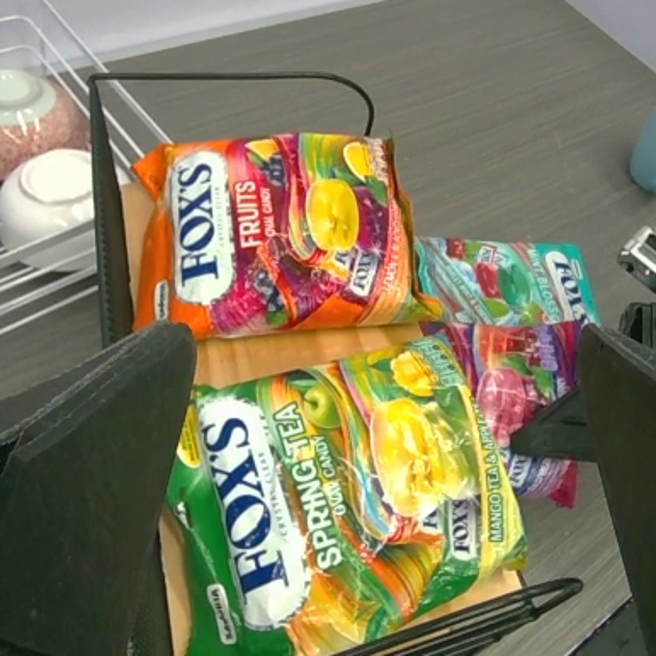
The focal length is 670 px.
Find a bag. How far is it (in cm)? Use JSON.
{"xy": [279, 233], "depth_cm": 35.2}
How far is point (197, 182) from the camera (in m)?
0.366
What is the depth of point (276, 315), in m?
0.341
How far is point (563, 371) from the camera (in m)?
0.446
